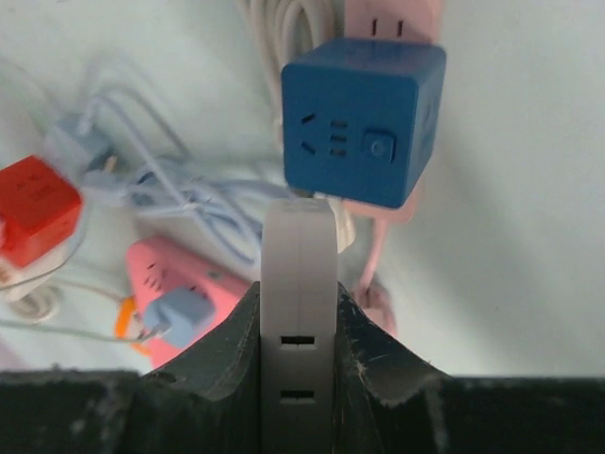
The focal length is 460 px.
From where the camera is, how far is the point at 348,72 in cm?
18.6

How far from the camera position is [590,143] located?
0.241 meters

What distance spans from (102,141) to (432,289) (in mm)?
287

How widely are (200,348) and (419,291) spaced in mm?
266

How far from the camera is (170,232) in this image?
414 millimetres

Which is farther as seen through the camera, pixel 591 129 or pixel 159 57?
pixel 159 57

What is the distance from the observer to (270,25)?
0.258m

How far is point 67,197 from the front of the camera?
0.386 meters

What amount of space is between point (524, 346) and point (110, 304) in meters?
0.426

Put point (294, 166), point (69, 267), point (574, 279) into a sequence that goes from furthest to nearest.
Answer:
1. point (69, 267)
2. point (574, 279)
3. point (294, 166)

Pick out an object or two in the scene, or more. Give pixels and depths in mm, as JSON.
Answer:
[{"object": "white plug", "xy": [299, 302], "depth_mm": 102}, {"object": "red cube", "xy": [26, 209], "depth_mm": 359}]

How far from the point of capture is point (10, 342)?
2.314 feet

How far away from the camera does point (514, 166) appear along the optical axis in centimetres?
26.3

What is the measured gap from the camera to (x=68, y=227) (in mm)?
408

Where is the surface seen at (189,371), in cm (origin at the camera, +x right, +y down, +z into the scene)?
(-1.9, 2.4, 7.7)

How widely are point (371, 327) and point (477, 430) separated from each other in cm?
6.7

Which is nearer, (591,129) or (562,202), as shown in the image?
(591,129)

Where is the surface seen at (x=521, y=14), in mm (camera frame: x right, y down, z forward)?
(106, -103, 225)
